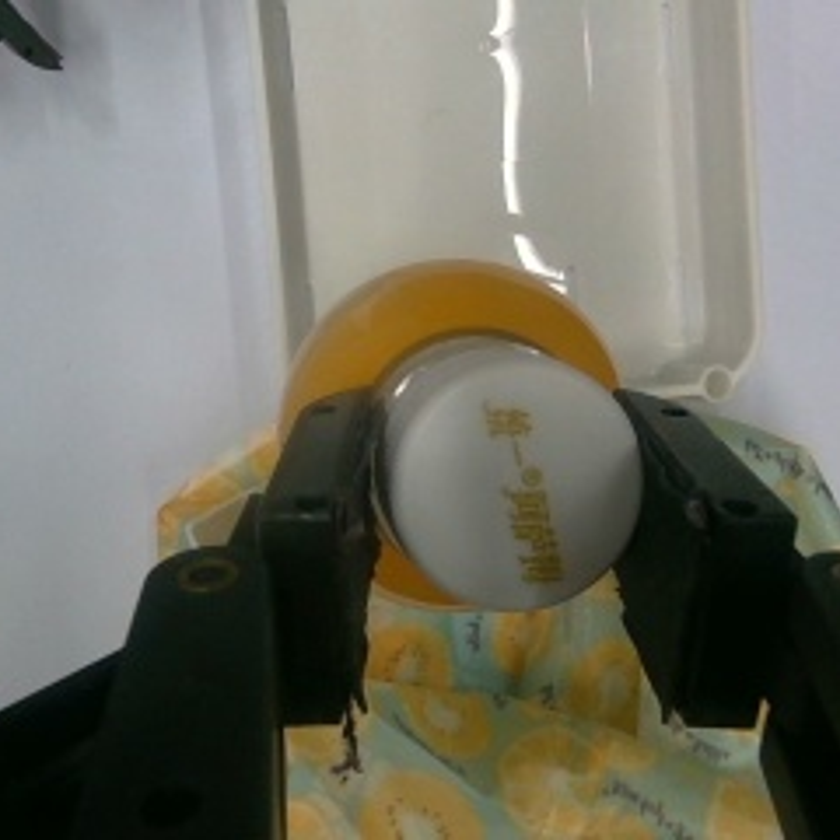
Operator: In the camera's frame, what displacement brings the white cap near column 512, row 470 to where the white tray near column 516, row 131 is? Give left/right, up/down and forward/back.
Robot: 33 mm right, 133 mm up, 246 mm forward.
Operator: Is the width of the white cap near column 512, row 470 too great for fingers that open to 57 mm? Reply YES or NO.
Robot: NO.
